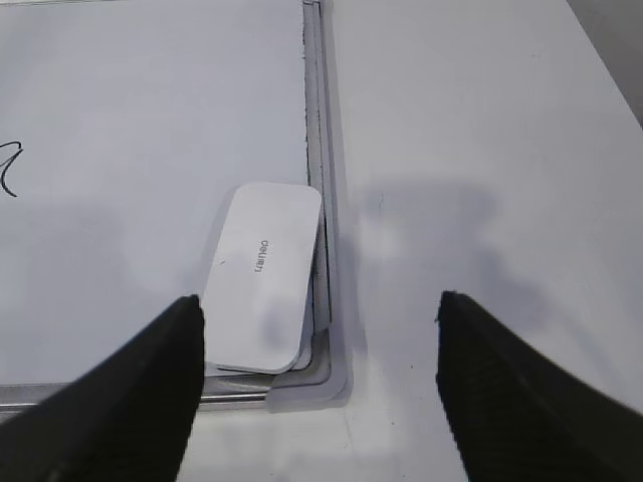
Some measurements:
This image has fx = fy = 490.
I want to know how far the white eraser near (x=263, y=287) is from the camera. 11.4 inches
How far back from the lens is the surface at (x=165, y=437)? 3.7 inches
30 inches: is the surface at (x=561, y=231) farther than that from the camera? no
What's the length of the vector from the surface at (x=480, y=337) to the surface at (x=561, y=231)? 11.7 inches
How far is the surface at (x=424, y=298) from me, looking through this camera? 12.9 inches
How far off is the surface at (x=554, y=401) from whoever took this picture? 3.0 inches
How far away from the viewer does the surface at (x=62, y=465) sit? 2.3 inches
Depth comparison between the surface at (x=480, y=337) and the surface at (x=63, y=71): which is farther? the surface at (x=63, y=71)
